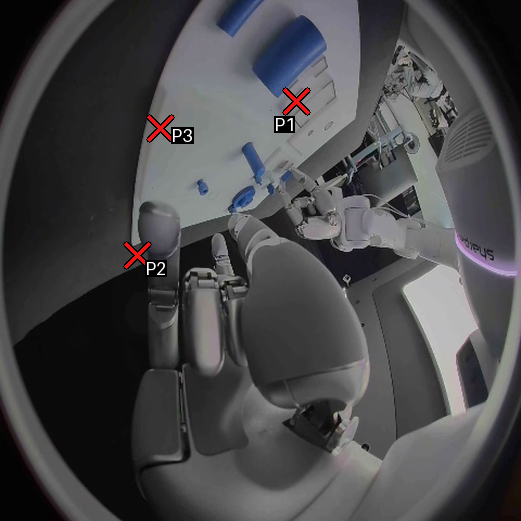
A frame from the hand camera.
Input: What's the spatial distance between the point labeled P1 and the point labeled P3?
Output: ~159 mm
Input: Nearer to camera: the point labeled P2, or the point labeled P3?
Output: The point labeled P3
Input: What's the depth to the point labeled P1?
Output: ~138 mm
